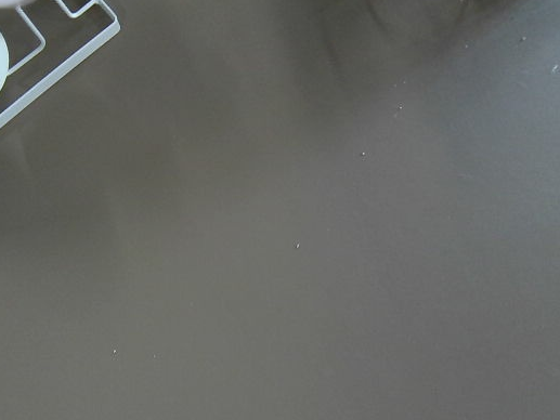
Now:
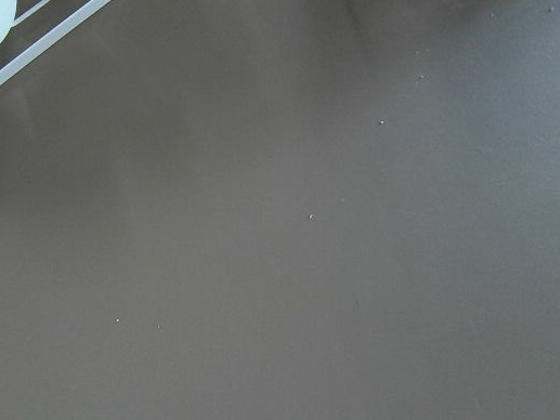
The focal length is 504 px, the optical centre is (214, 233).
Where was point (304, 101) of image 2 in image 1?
[287, 135]
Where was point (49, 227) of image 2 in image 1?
[46, 265]
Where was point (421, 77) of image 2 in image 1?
[399, 109]
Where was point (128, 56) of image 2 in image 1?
[118, 99]
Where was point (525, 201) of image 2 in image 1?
[505, 225]
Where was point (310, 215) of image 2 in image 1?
[296, 246]
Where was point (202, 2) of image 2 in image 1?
[186, 45]
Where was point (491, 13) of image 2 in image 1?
[465, 45]
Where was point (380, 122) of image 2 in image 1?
[361, 154]
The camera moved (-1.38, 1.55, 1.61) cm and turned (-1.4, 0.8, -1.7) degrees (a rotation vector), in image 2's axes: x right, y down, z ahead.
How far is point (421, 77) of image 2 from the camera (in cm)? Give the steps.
Match in image 1: (399, 109)
Lens distortion: small
Without the rotation = (399, 109) rotated by (1.4, -0.8, 1.7) degrees = (396, 102)
Disparity in x = 396 - 421 = -25 px
Pixels from centre = 396 - 214 = 182 px
Depth = (focal length * move right - pixels from centre * move ahead) / disparity = (504 * (-1.38) - 182 * 1.61) / (-25) = (-695.52 - 293.02) / (-25) = -988.54 / (-25) = 39.5 cm
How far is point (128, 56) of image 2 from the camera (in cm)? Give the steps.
Match in image 1: (118, 99)
Lens distortion: small
Without the rotation = (118, 99) rotated by (1.4, -0.8, 1.7) degrees = (114, 82)
Disparity in y = 82 - 56 = 26 px
Pixels from centre = 82 - 233 = -151 px
Depth = (focal length * move down - pixels from centre * move ahead) / disparity = (504 * 1.55 - (-151) * 1.61) / 26 = (781.2 - (-243.11)) / 26 = 1024.31 / 26 = 39.4 cm
